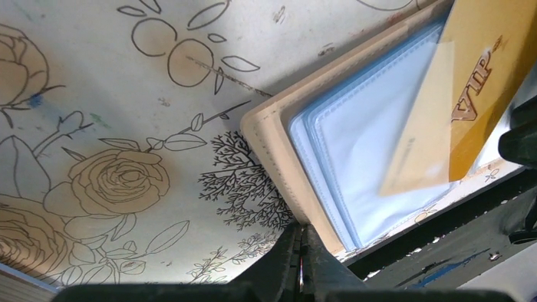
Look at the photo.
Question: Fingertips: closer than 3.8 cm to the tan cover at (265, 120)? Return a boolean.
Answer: false

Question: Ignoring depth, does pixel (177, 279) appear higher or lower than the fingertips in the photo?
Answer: lower

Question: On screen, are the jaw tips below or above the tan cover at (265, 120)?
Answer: below

